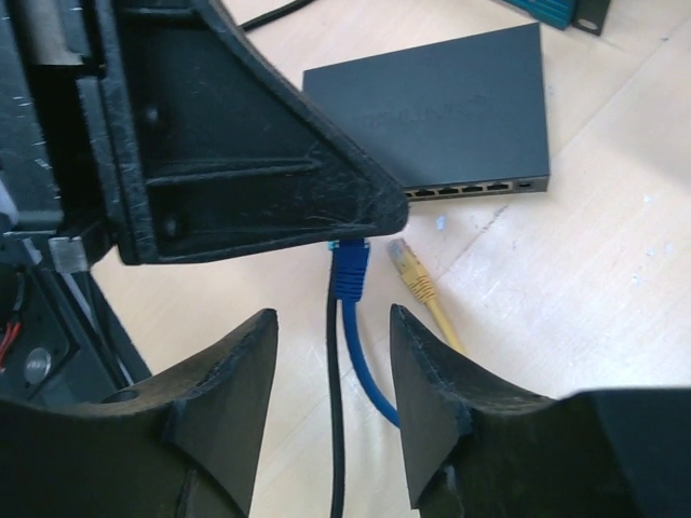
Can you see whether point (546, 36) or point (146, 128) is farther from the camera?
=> Point (546, 36)
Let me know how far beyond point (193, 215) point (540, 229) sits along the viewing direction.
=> 5.0 inches
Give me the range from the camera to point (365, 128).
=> 11.0 inches
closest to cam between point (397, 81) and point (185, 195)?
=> Point (185, 195)
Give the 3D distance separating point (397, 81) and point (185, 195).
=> 8.0 inches
